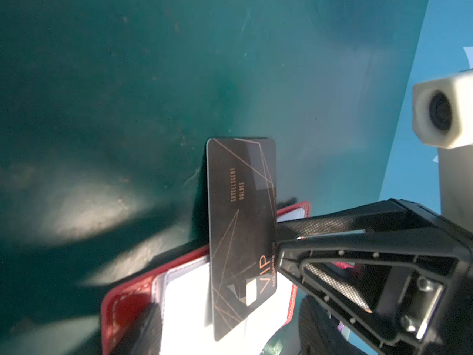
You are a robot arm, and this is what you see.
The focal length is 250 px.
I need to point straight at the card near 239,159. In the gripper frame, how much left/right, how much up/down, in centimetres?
0.4 cm to the right, then 3.5 cm up.
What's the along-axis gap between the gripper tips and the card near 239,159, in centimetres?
Approximately 4.0 cm.
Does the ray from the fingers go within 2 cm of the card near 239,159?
nope
